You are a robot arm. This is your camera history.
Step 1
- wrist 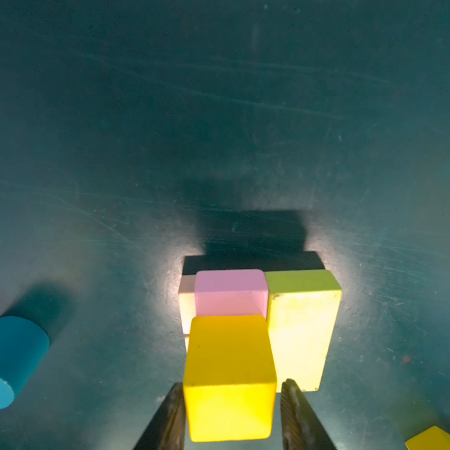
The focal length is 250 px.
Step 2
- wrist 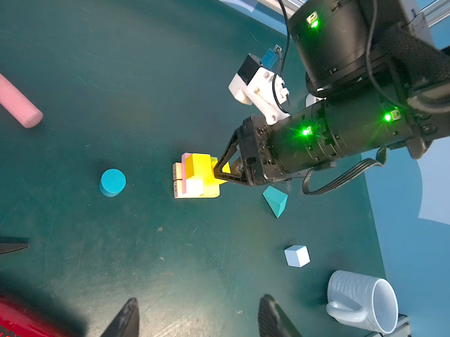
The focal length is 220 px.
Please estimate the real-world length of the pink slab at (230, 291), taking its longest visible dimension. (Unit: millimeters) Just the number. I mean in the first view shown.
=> 30
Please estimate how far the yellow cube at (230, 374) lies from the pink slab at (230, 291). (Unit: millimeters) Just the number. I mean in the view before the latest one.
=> 29
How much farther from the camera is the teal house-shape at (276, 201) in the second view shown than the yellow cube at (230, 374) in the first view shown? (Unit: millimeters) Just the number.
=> 343
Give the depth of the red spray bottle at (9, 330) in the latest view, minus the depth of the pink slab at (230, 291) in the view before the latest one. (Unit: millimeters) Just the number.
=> 99
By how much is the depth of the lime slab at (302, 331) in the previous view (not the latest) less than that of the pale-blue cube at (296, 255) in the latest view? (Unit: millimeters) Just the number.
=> 302
